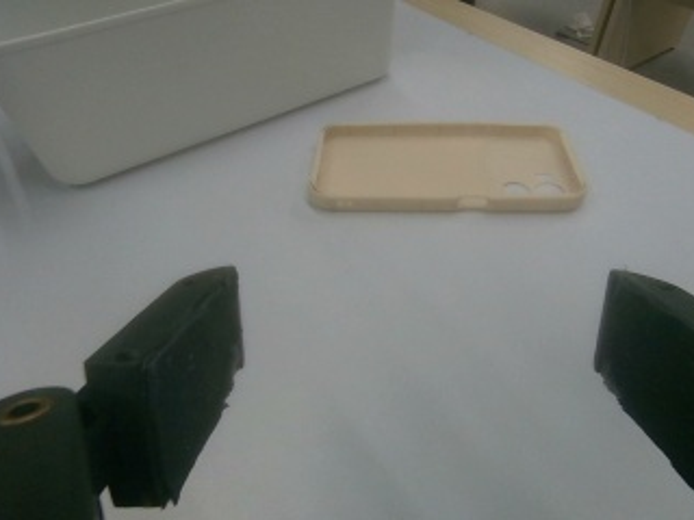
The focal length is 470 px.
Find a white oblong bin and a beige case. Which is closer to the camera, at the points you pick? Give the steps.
White oblong bin: at (122, 81), depth ≈ 27.0 cm
Beige case: at (450, 167), depth ≈ 30.5 cm
Compare the depths: 27.0 < 30.5
Closer to the camera: white oblong bin
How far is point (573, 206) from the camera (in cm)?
27.7
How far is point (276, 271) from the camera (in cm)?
25.0
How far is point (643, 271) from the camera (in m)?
0.24
